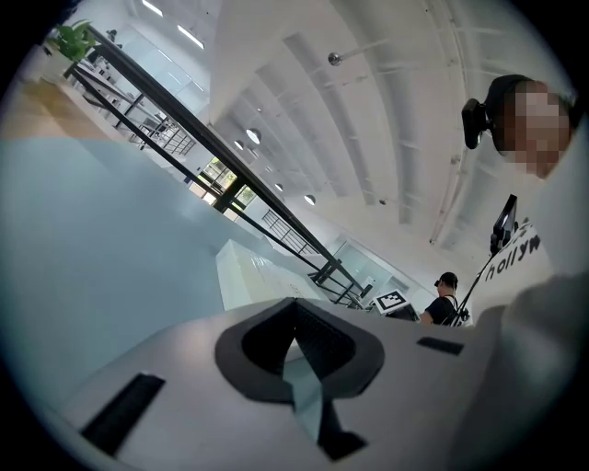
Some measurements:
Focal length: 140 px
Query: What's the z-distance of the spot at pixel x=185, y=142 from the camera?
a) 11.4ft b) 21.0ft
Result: a
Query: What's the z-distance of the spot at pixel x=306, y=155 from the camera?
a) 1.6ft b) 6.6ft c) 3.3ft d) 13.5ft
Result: d
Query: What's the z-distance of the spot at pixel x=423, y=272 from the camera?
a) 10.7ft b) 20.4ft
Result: a
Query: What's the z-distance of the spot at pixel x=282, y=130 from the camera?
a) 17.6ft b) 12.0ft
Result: b
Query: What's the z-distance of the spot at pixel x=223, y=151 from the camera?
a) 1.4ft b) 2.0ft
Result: b
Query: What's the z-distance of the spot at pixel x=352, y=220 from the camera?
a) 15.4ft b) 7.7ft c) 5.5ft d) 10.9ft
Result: a
